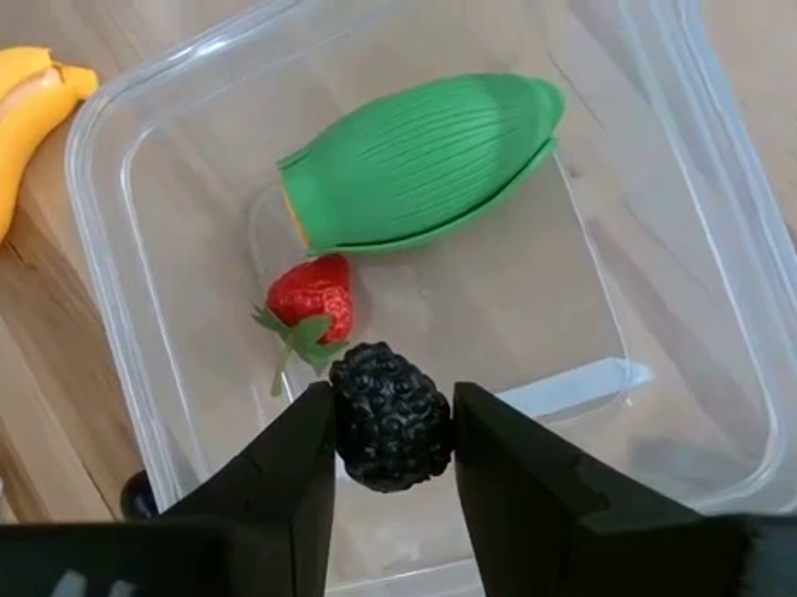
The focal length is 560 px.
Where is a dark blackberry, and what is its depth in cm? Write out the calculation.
Pixel: (390, 418)
Edges: (383, 343), (400, 490)
Apparent size = √((400 - 383)² + (490 - 343)²) = 148 px
True size ≈ 2.7 cm
Depth = focal length · true size / apparent size = 560 · 2.7 / 148 = 10.2 cm
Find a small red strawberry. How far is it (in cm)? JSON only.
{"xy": [313, 301], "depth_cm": 18.4}
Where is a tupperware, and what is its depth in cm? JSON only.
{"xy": [723, 294], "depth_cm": 18.3}
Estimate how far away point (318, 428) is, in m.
0.08
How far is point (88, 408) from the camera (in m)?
0.24
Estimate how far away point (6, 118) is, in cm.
22.4
